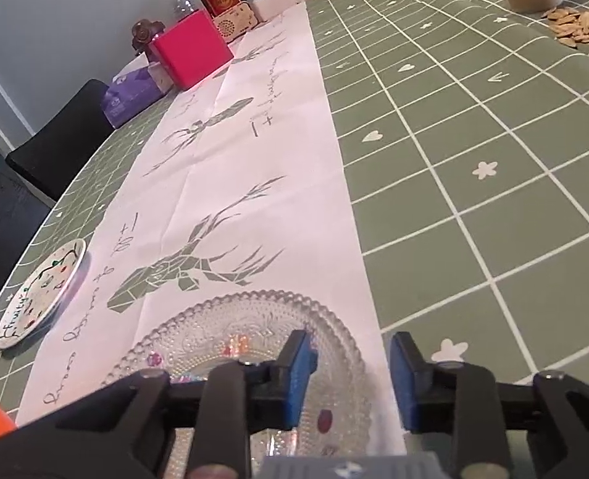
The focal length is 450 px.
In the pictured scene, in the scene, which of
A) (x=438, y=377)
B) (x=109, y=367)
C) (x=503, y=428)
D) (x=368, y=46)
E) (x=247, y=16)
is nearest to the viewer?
(x=503, y=428)

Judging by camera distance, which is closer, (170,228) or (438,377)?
(438,377)

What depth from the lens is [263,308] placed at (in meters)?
0.195

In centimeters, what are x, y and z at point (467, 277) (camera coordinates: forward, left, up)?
(18.1, -7.0, -1.6)

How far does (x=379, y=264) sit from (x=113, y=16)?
1.220 metres

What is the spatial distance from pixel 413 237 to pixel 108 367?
0.205m

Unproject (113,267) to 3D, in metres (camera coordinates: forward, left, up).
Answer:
(0.391, 0.161, -0.025)

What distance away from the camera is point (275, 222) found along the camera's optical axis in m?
0.291

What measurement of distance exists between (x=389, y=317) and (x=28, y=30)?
1.421 metres

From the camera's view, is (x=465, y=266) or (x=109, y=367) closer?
(x=465, y=266)

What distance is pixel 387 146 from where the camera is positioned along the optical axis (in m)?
0.289

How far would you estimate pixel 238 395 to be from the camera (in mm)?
83

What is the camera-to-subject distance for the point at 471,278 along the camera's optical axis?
179 millimetres

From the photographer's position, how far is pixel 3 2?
1064 millimetres

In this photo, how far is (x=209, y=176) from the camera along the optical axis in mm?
417

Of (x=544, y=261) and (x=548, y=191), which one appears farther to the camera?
(x=548, y=191)

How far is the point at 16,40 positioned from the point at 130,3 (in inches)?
16.22

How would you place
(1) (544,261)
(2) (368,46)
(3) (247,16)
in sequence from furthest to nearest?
(3) (247,16) > (2) (368,46) > (1) (544,261)

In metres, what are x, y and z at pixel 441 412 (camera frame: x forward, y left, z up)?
(0.088, -0.030, -0.036)

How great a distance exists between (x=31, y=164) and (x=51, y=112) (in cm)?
60.1

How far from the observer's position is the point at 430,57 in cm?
36.8

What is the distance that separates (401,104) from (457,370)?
0.274 metres

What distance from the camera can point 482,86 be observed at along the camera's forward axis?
28.7 cm
